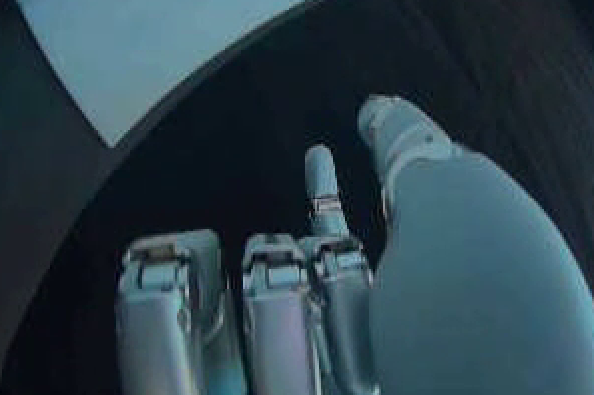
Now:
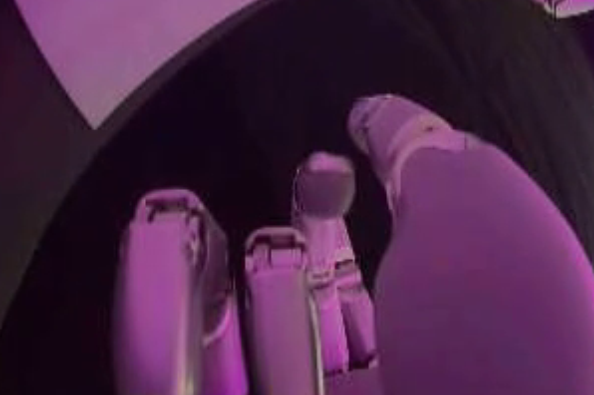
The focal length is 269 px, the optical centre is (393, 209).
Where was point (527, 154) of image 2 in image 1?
[540, 165]
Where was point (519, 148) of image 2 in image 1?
[532, 159]
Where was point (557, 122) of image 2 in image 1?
[569, 132]
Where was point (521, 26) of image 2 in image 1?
[531, 37]
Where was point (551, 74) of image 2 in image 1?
[562, 84]
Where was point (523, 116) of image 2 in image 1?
[535, 127]
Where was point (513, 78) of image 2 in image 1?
[524, 89]
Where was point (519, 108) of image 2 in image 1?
[531, 119]
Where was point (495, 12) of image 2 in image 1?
[505, 24]
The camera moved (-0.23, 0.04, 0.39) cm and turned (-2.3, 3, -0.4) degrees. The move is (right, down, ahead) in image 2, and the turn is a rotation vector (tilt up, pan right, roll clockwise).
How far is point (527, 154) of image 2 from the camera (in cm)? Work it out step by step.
Same point in image 1: (540, 165)
Lens distortion: too large to triangulate
Estimated depth ≈ 100.7 cm
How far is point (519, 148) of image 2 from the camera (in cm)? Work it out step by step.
Same point in image 1: (532, 159)
Lens distortion: too large to triangulate
Estimated depth ≈ 97.7 cm
